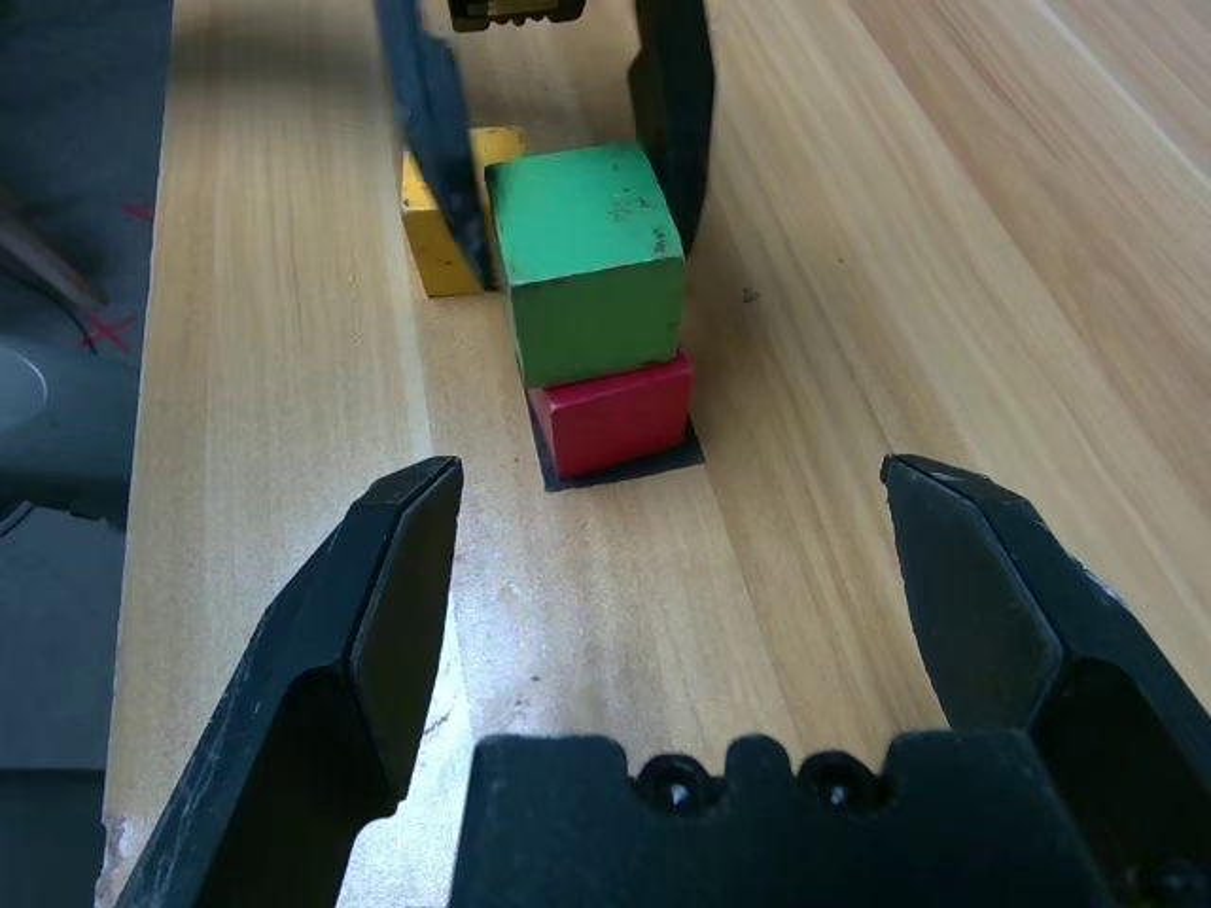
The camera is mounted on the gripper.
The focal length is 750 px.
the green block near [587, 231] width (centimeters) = 3.9
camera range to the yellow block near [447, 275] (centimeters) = 24.8
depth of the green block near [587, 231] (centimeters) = 16.5
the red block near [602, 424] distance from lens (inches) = 7.9
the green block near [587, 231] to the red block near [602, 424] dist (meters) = 0.055
